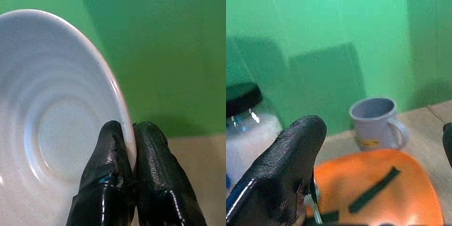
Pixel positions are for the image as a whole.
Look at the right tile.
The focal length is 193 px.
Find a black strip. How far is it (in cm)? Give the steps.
Position in the image: (373, 190)
Edges: (349, 211), (397, 169)
Span in the image = sqrt((397 - 349)^2 + (211 - 169)^2) = 64 px
Physical span: about 9.2 cm
Depth = focal length * physical span / span in the image = 193 * 9.2 / 64 = 27.7 cm
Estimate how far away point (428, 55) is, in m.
0.418
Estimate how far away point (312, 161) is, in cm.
8.5
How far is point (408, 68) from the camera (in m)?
0.418
